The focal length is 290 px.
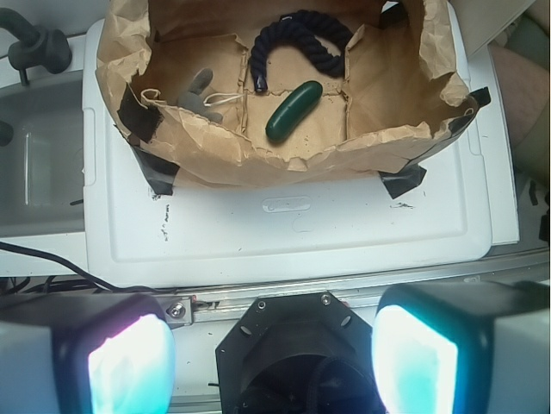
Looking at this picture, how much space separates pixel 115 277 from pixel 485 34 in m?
0.438

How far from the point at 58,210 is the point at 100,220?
0.174ft

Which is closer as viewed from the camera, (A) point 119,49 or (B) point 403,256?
(A) point 119,49

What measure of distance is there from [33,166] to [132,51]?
8.28 inches

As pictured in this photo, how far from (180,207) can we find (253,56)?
16.5cm

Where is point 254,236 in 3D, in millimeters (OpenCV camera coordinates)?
(-7, 25, 280)

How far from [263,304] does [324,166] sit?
0.161 meters

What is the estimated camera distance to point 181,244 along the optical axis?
0.923 ft

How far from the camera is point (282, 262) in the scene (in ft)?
0.911

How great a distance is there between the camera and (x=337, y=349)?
0.207m

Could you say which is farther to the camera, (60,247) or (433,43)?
(60,247)

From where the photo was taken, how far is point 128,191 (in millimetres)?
287

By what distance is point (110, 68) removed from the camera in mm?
176

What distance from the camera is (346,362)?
194 mm

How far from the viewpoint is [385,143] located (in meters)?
0.151

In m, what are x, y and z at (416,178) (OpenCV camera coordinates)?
(0.153, -0.033, 0.277)

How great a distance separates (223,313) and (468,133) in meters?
0.311

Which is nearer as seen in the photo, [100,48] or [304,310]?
[100,48]

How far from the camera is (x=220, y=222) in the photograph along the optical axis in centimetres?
28.2

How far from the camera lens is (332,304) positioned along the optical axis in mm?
263

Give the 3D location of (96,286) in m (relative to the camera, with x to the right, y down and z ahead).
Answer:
(-0.167, 0.076, 0.280)
